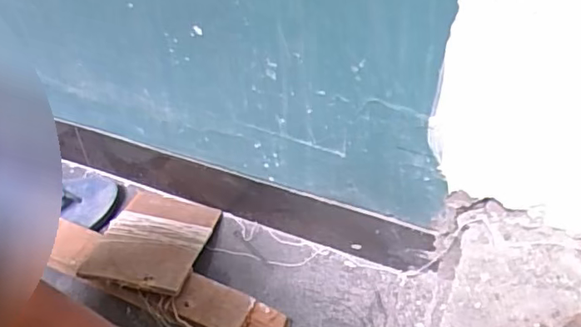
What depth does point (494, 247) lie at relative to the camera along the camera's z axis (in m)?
0.547

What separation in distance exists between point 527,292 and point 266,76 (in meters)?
0.324

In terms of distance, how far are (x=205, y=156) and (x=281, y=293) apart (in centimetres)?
19.6

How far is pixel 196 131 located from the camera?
688 millimetres

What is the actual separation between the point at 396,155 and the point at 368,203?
0.096 meters

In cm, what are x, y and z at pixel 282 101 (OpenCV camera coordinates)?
(-0.8, -6.6, 59.6)

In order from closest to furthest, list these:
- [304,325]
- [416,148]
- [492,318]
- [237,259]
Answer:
[492,318], [416,148], [304,325], [237,259]

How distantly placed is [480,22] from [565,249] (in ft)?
0.787

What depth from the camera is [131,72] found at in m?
0.683

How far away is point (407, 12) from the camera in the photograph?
1.529ft

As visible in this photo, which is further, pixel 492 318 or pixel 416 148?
pixel 416 148

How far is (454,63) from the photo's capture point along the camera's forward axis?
469 mm

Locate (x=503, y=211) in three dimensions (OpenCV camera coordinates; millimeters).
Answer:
(209, 47, 554)

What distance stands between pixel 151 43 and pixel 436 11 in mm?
331

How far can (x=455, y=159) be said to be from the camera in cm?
53.7

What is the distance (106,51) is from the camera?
2.239 feet

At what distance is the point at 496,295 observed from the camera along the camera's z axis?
0.510 meters

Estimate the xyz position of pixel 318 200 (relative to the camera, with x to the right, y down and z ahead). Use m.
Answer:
(0.033, 0.044, 0.676)

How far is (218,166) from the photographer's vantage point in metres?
0.720

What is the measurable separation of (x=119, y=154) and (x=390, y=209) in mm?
421

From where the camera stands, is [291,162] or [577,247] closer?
[577,247]

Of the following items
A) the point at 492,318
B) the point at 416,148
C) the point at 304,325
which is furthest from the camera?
the point at 304,325

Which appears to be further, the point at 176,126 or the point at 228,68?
the point at 176,126
